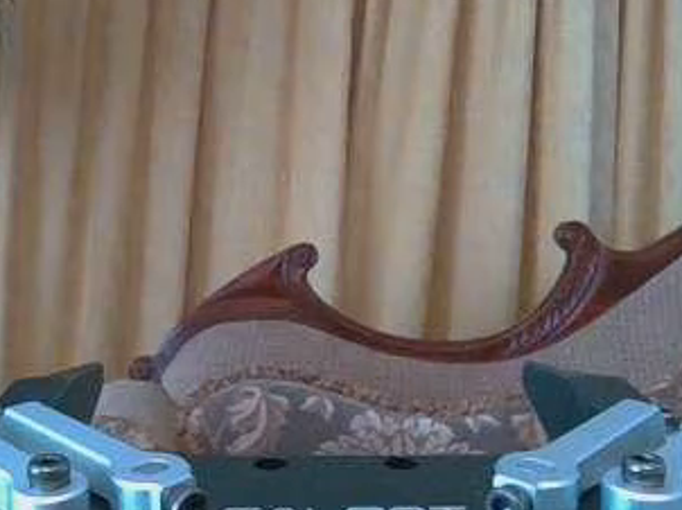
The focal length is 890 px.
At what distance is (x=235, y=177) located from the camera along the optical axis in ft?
7.86

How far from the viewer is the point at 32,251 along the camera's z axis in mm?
2379

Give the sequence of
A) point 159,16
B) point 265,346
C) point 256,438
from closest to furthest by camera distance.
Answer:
point 256,438 → point 265,346 → point 159,16

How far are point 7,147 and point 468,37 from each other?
50.42 inches

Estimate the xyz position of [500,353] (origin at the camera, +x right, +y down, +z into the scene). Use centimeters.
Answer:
(32.2, 19.6, 187.7)

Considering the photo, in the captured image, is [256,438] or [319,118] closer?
[256,438]

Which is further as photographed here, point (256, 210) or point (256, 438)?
point (256, 210)

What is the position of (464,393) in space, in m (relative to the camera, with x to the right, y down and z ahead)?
(0.233, 0.262, 1.764)

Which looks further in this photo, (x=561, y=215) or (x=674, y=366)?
(x=561, y=215)

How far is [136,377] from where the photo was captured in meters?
1.85

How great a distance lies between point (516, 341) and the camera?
1.88 metres

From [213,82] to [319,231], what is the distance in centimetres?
49.4

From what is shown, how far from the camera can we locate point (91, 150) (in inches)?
93.22

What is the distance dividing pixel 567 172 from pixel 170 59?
3.585ft

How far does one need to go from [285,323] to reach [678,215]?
1.17 m

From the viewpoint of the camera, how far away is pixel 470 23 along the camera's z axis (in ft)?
7.77

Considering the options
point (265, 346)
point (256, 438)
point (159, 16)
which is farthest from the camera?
point (159, 16)

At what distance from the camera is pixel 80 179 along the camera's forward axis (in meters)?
2.38

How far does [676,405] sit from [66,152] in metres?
1.61

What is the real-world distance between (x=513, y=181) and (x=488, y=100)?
22.5 centimetres

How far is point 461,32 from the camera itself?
2.37 m

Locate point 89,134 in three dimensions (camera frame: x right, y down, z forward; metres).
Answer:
(-0.685, -0.329, 2.363)

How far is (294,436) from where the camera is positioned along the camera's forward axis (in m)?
1.57
